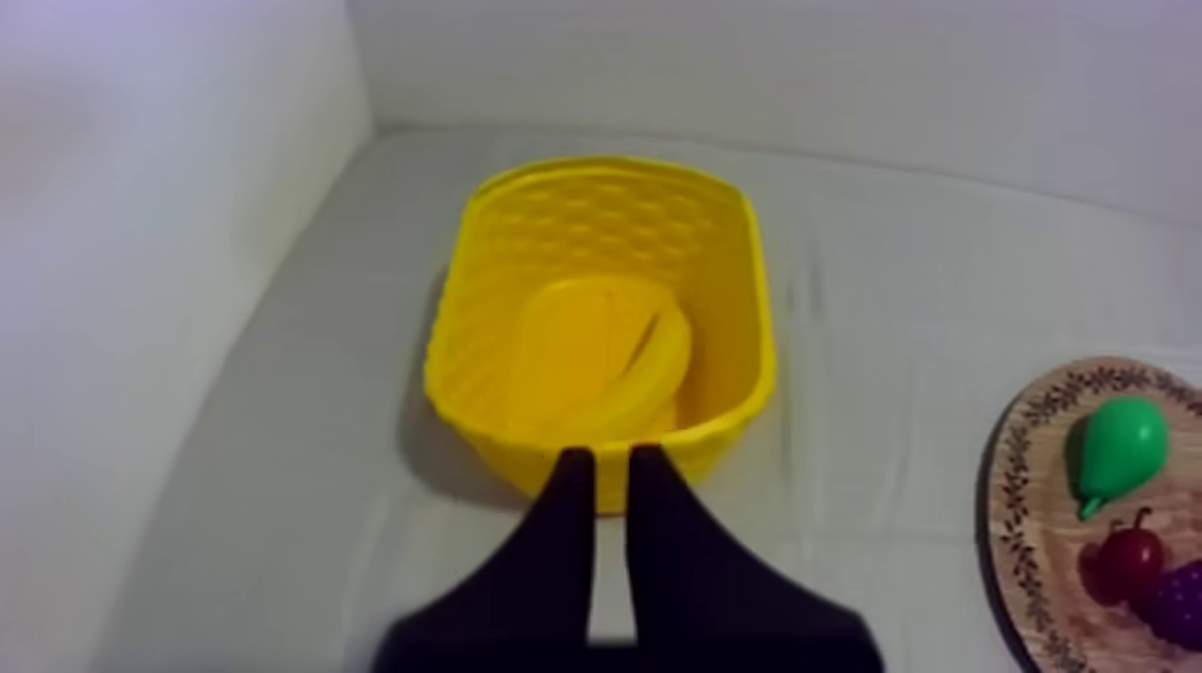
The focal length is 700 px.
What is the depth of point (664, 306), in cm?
52.7
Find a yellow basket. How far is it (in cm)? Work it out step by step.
Pixel: (469, 305)
Endpoints: (442, 288), (772, 374)
Span in the image = √((772 - 442)² + (374 - 288)²) = 341 px
Real span ≈ 19.8 cm
Depth = focal length · real span / span in the image = 700 · 19.8 / 341 = 40.6 cm
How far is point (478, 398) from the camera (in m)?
0.448
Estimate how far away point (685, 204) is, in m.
0.479
